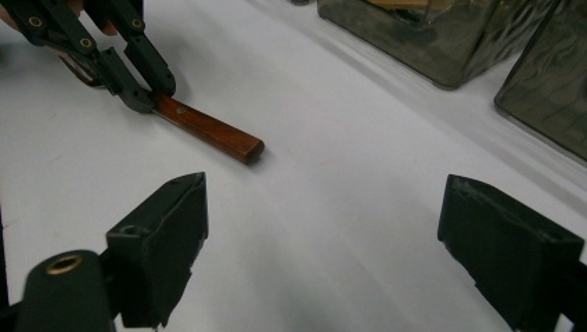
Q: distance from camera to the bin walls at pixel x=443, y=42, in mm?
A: 186 millimetres
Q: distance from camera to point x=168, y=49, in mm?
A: 255 millimetres
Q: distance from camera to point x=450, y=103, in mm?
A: 190 millimetres
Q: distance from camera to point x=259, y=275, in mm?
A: 132 millimetres
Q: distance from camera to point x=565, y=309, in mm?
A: 62 millimetres
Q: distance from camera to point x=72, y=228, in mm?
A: 153 millimetres
